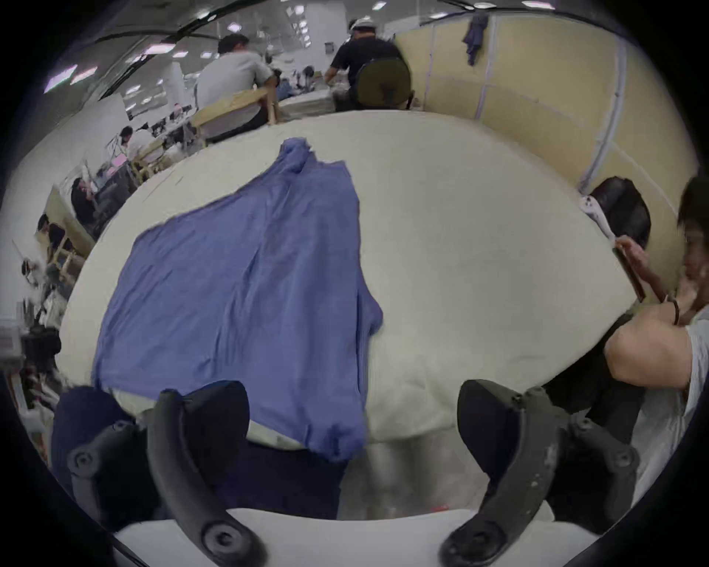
Operator: Roughly how far is the point at (x=253, y=401) from the point at (x=257, y=157) in the actual scene? Reply in plain English.
Robot: Straight-line distance, the point at (x=253, y=401) to the point at (x=257, y=157): 25.4 inches.
Operator: For the point at (x=378, y=210) and the point at (x=181, y=343), which is farther from the camera? Answer in a sentence.
Robot: Measured from the camera, the farther of the point at (x=378, y=210) and the point at (x=181, y=343) is the point at (x=378, y=210).
Operator: Which has more distance from the camera: the point at (x=312, y=385) or the point at (x=413, y=311)? Answer in a sentence.
Robot: Between the point at (x=413, y=311) and the point at (x=312, y=385), the greater distance from the camera belongs to the point at (x=413, y=311).
Operator: Which is the more distant of the point at (x=210, y=191) and the point at (x=257, y=157)? Answer in a sentence.
Robot: Of the point at (x=210, y=191) and the point at (x=257, y=157), the camera is farther from the point at (x=257, y=157).
Operator: Work out how far the point at (x=253, y=401) is from the camera's viewpoint. Answer in a sentence.
Robot: Seen from the camera, the point at (x=253, y=401) lies at a depth of 6.5 inches.
